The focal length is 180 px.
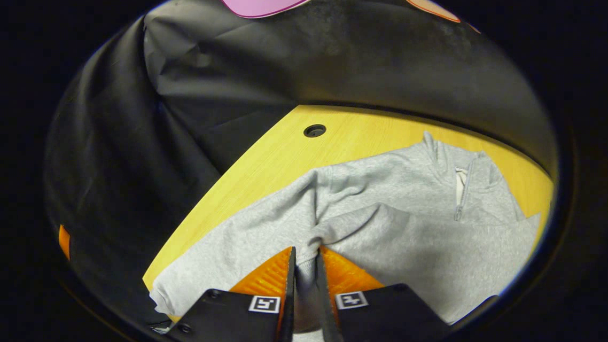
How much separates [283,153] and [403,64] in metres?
0.346

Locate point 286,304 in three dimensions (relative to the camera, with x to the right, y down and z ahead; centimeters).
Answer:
(-0.8, 7.4, 5.9)

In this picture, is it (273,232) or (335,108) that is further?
(335,108)

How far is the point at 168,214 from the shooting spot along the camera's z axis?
27.61 inches

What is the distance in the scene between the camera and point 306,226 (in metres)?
0.230

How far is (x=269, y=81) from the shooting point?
39.8 centimetres

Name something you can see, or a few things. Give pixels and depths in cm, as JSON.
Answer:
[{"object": "yellow table", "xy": [278, 156], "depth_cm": 38.2}, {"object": "grey zip-neck sweatshirt", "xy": [384, 183], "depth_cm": 25.1}]

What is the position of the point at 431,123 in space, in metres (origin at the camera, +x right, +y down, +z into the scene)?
(0.306, -0.131, 0.311)

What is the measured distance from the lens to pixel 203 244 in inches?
8.96

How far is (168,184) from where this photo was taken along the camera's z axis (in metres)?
0.666

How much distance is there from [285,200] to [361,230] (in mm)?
122

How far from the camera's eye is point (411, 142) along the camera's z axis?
0.300 meters

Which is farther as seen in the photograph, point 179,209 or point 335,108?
point 179,209

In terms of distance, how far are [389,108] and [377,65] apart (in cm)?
13.9

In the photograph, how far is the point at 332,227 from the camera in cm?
19.2

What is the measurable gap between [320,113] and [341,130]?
11.8cm

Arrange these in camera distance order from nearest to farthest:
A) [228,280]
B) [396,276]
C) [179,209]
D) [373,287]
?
[373,287]
[396,276]
[228,280]
[179,209]

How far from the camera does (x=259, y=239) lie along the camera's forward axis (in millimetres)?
233
